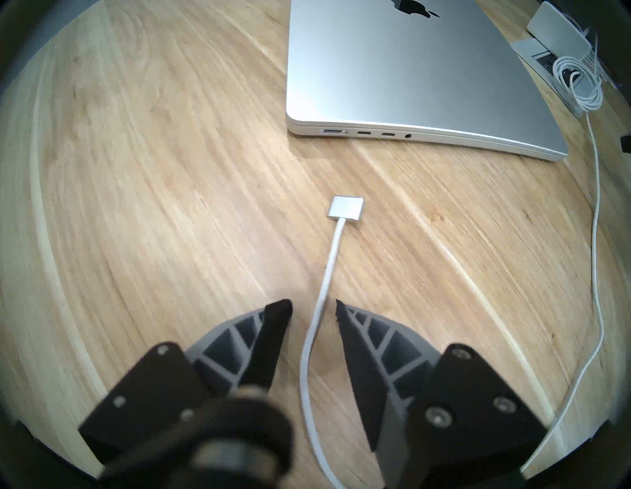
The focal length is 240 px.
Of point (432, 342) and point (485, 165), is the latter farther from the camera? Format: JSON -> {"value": true}
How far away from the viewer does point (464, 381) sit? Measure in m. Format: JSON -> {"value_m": 0.063}
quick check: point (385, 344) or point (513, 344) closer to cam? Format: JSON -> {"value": "point (385, 344)"}
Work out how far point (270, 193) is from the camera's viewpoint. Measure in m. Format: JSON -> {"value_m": 0.134}
